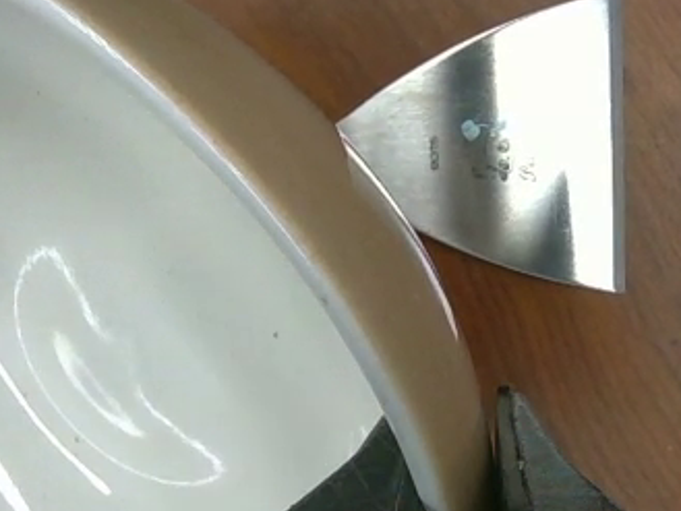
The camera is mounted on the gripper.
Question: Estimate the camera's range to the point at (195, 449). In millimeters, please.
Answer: 196 mm.

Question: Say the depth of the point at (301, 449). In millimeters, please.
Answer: 184 mm.

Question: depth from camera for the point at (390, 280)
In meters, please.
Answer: 0.104 m.

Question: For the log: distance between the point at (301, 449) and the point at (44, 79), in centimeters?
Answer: 9.1 cm.

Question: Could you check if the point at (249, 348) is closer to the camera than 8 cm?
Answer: No.

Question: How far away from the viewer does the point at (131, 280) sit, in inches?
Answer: 7.6 in.

